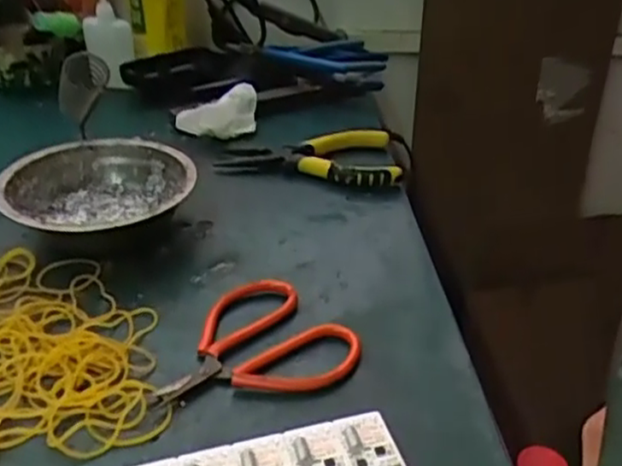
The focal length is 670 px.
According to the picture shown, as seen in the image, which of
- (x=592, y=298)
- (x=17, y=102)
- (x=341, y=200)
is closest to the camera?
(x=341, y=200)

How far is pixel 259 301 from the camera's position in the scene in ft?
1.363

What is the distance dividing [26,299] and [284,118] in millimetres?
277

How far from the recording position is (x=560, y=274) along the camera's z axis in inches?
35.20

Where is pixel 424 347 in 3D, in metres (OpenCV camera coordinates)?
(0.065, 0.066, 0.383)

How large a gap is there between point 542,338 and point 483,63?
0.477 metres

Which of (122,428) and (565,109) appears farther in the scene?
(565,109)

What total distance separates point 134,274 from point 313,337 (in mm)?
131

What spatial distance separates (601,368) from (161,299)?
77.5 centimetres

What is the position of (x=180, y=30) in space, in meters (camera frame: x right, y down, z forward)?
(-0.134, -0.210, 0.703)

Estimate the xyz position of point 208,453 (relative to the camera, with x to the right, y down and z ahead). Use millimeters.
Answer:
(-48, 105, 323)

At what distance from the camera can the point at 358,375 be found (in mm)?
362

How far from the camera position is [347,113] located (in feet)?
2.046

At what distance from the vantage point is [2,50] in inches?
25.86

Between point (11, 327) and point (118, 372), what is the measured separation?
0.226 ft

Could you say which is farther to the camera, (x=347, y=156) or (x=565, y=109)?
(x=565, y=109)

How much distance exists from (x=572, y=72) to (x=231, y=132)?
0.369m

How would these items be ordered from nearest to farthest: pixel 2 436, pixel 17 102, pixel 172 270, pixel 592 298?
1. pixel 2 436
2. pixel 172 270
3. pixel 17 102
4. pixel 592 298

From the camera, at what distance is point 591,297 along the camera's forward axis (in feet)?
2.990

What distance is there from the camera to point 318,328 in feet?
1.267

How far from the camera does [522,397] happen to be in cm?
93.8

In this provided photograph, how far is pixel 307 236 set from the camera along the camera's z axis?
464 mm

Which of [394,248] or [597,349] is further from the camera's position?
[597,349]
